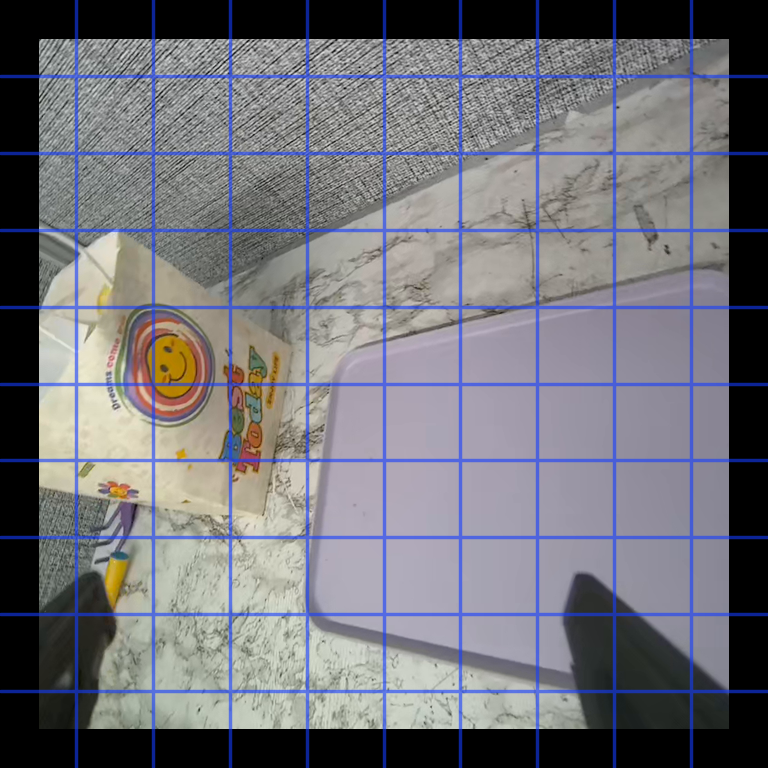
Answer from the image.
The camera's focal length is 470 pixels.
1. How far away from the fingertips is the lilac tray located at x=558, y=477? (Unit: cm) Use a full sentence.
Distance from the claw tips to the lilac tray located at x=558, y=477 is estimated at 32.2cm.
